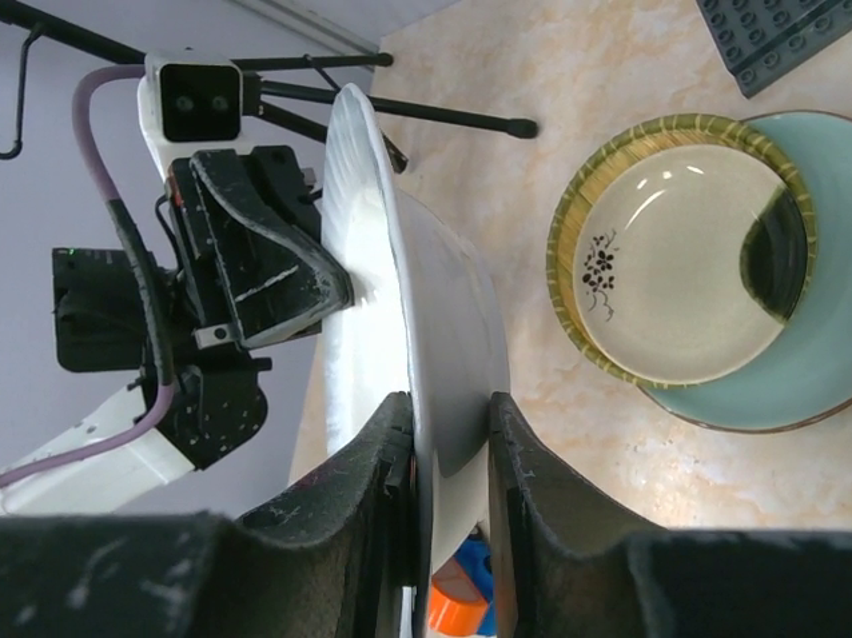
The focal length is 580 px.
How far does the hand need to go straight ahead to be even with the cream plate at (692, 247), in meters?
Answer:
0.20 m more.
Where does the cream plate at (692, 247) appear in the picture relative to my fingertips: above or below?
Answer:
The cream plate at (692, 247) appears above the fingertips in the picture.
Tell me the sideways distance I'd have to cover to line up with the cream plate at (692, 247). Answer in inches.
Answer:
6 in to the right or so.
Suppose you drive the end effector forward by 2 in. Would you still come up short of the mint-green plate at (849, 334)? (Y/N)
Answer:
Y.
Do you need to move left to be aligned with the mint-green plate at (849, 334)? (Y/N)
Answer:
N.
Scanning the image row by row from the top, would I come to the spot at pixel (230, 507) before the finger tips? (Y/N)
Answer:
N.
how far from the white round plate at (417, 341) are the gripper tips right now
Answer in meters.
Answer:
I'd put it at 0.04 m.
